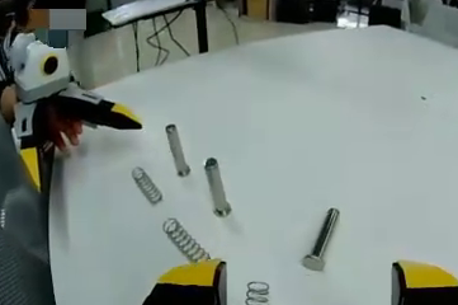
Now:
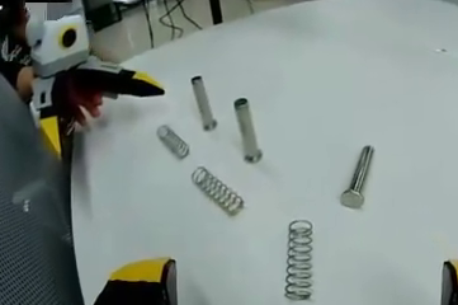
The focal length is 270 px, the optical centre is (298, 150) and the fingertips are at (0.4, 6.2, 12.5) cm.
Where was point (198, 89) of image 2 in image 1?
[172, 138]
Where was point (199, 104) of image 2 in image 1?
[173, 152]
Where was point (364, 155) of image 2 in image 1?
[328, 220]
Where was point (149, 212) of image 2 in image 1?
[121, 255]
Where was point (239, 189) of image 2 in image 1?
[206, 245]
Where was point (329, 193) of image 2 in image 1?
[290, 254]
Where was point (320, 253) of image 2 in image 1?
out of view
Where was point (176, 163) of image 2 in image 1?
[149, 207]
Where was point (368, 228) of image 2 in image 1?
[325, 291]
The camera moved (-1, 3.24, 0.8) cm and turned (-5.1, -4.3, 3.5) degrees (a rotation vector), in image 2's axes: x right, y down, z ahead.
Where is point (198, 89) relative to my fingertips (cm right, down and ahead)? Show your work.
In image 1: (172, 138)
Lens distortion: too large to triangulate
Depth by eye ~ 24.8 cm
Right of the camera ~ -9.9 cm
Down from the camera ~ -6.0 cm
Offset = (right, down, depth) - fingertips = (-9.9, -6.0, 24.8) - (0.4, 6.2, 12.5) = (-10.3, -12.2, 12.3) cm
Between the fingers? no
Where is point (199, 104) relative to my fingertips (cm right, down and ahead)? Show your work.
In image 1: (173, 152)
Lens distortion: too large to triangulate
Depth by eye ~ 26.1 cm
Right of the camera ~ -10.1 cm
Down from the camera ~ -4.6 cm
Offset = (right, down, depth) - fingertips = (-10.1, -4.6, 26.1) - (0.4, 6.2, 12.5) = (-10.5, -10.8, 13.6) cm
Between the fingers? no
